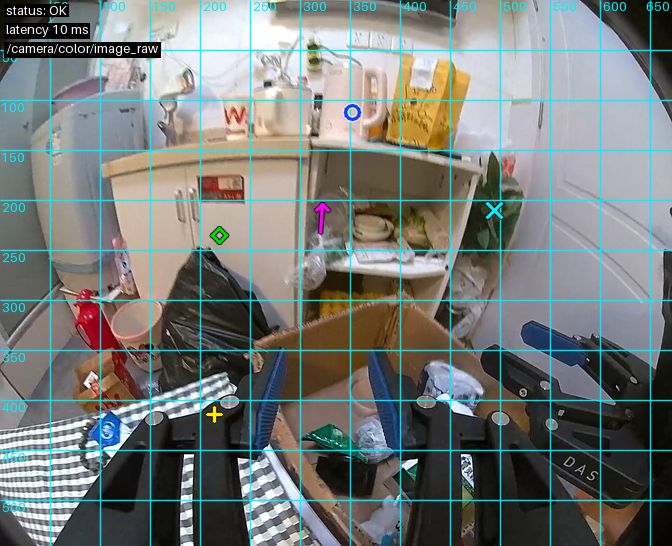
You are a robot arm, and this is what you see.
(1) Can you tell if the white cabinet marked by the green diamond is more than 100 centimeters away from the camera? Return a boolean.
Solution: false
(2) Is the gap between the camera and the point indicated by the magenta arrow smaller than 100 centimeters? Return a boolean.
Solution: true
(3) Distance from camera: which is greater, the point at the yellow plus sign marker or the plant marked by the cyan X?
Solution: the plant marked by the cyan X
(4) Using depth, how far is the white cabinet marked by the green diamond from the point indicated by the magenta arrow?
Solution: 33.1 centimeters
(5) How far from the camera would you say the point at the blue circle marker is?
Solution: 58.5 centimeters
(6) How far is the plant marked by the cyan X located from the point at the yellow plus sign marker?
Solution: 92.7 centimeters
